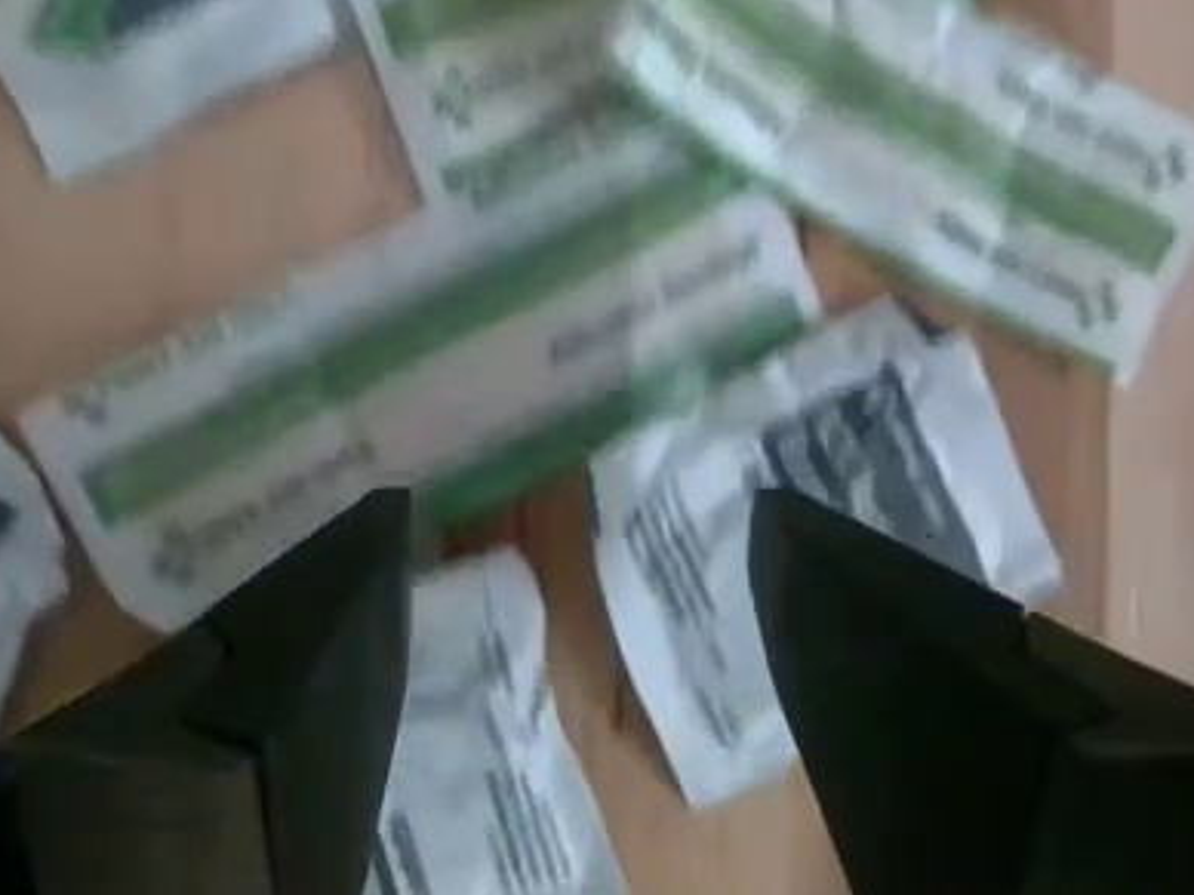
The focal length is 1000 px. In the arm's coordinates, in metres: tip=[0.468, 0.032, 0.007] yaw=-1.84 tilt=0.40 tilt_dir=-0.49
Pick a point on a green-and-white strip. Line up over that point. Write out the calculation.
Green-and-white strip: pixel (426, 370)
Where the gripper would land: (581, 514)
Offset right in the image ≈ -0.018 m
Offset up in the image ≈ 0.017 m
Image right, in the arm's axes = (cos(yaw), sin(yaw)) = (cos(-1.84), sin(-1.84)) = (-0.266, -0.964)
Image up, in the arm's axes = (-sin(yaw), cos(yaw)) = (0.964, -0.266)
Move = offset right × image right + offset up × image up = -0.018 × (-0.266, -0.964) + 0.017 × (0.964, -0.266) = (0.021, 0.013) m
New position = tip + move = (0.468, 0.032) + (0.021, 0.013) = (0.489, 0.045) m
Distance to move = √(0.021² + 0.013²) = 0.025 m
Lined up before the move (within 0.02 m)? 0.025 ≥ 0.02, so no
